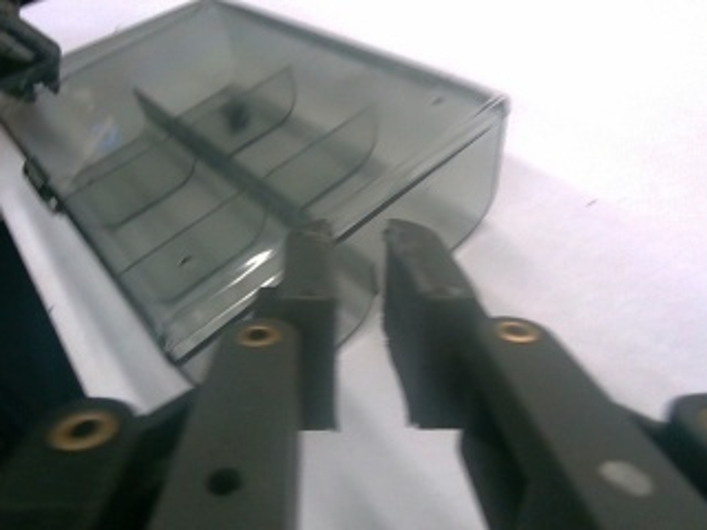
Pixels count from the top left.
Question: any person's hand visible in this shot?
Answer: No, there's no human hand in view.

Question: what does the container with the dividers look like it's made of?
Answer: It looks like clear, slightly grey-tinted plastic.

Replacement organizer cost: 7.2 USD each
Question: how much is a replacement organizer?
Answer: A replacement organizer costs 7.2 USD.

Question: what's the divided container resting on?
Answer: It's resting on a white surface.

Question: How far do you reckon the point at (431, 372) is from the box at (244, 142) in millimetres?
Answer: About 185 mm

